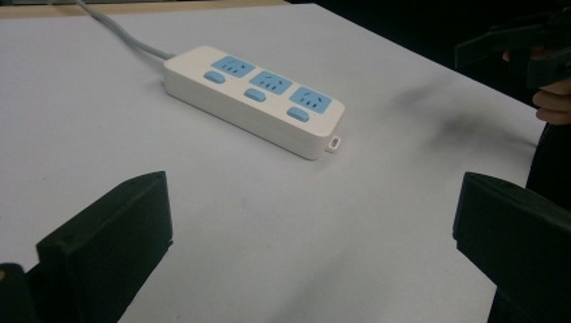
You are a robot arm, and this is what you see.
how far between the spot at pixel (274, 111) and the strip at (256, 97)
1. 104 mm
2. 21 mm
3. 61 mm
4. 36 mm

2

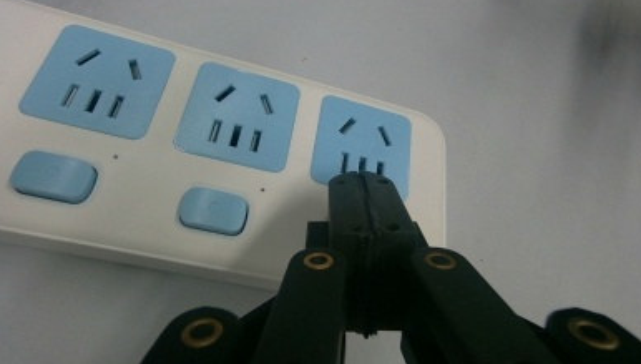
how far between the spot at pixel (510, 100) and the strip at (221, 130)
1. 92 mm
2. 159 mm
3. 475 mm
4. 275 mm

2

